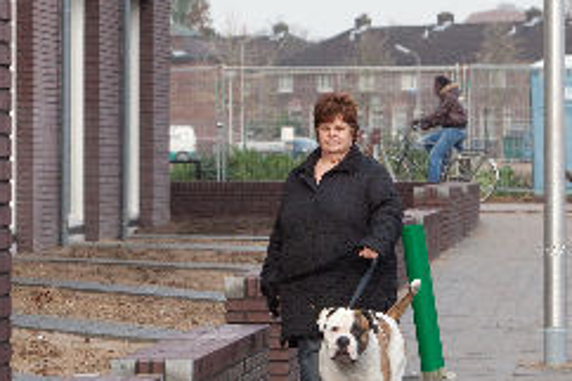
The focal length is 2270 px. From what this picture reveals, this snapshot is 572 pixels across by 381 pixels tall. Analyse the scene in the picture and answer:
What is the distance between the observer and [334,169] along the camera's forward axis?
11068 millimetres

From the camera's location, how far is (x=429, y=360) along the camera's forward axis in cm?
1362

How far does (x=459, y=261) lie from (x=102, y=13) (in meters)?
4.96

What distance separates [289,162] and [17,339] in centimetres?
2216

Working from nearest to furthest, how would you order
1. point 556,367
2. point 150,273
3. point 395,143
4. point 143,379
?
point 143,379
point 556,367
point 150,273
point 395,143

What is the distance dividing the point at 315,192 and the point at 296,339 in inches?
28.3

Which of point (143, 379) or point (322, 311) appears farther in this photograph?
point (322, 311)

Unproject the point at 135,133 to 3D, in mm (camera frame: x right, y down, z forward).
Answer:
(-1817, -686, 27410)

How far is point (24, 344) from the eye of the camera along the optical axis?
12.3 m

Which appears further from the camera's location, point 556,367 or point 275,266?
point 556,367

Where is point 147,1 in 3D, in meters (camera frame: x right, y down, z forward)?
(-1.70, -2.32, 27.80)

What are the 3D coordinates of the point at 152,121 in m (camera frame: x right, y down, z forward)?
(-1.63, -0.84, 27.63)

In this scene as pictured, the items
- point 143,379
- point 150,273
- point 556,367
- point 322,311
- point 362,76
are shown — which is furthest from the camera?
point 362,76

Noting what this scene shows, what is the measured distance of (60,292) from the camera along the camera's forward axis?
16.0 meters

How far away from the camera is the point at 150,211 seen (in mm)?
27627

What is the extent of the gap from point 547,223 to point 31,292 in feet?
11.9

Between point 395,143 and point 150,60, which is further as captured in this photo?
point 395,143

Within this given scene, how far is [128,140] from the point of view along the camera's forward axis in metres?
26.0

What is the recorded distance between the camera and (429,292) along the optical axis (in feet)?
45.0

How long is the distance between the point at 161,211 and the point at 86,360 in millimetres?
16238

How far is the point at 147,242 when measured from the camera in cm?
2403

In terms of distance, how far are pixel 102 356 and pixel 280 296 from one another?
4.48 ft

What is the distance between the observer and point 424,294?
13.6 metres
